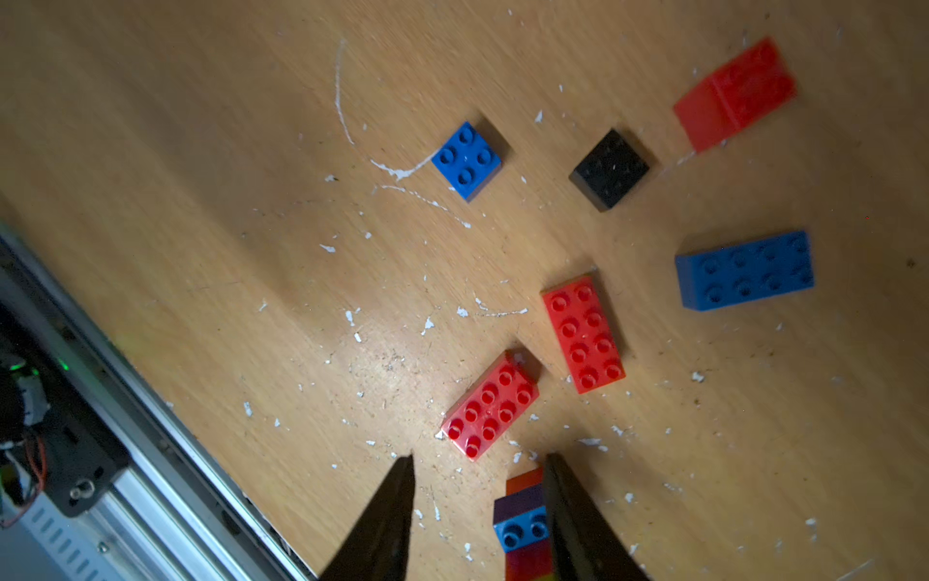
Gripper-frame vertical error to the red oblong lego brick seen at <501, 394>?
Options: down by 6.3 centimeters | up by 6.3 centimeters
down by 6.3 centimeters
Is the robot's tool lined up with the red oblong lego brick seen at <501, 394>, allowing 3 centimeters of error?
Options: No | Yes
No
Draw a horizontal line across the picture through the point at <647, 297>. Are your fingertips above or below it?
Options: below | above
below
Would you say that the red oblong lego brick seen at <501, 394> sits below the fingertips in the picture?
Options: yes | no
no
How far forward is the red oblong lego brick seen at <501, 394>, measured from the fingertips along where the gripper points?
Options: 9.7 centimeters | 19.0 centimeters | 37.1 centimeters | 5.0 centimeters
9.7 centimeters
